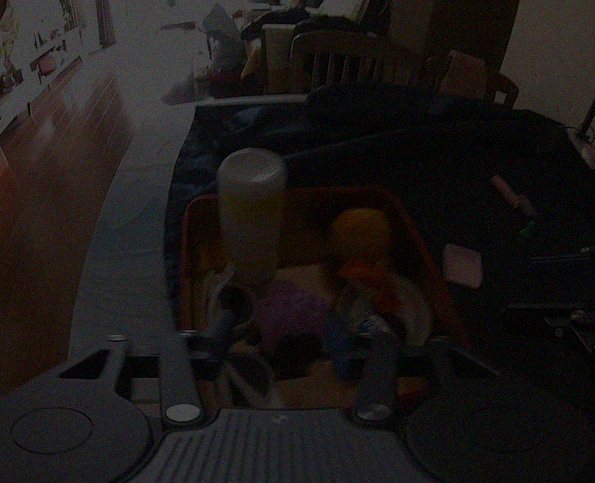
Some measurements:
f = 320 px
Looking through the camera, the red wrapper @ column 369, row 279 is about 23.8 cm away.
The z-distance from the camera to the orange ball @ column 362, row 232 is 26.3 cm.
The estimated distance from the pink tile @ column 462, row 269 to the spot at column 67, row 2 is 458.9 cm.
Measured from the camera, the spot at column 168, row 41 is 296.2 cm away.
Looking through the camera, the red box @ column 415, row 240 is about 25.5 cm away.
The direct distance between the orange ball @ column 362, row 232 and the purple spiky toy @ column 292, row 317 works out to 9.8 cm.
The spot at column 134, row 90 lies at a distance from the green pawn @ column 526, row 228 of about 291.7 cm.
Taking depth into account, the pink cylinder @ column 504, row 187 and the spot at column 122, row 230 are 51.5 cm apart.
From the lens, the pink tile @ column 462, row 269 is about 31.2 cm away.
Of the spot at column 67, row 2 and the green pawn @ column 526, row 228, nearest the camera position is the green pawn @ column 526, row 228.
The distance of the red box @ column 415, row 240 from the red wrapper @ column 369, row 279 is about 5.6 cm.
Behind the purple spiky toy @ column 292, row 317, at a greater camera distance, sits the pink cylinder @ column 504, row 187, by 20.9 cm.
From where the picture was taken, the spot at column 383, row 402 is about 6.4 cm away.
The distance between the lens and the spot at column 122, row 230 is 31.0 cm.
